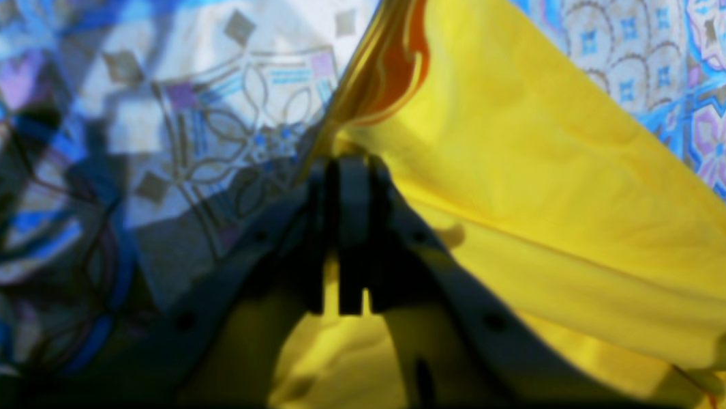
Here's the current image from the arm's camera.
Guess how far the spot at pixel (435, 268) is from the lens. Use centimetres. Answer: 7.5 centimetres.
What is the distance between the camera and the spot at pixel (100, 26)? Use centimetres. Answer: 9.4 centimetres.
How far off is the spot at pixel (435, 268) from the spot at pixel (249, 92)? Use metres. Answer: 0.079 metres.
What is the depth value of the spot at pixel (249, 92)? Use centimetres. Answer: 11.3 centimetres.
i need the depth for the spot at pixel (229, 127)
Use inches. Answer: 4.4 inches.
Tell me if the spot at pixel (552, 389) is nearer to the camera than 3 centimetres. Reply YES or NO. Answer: NO.
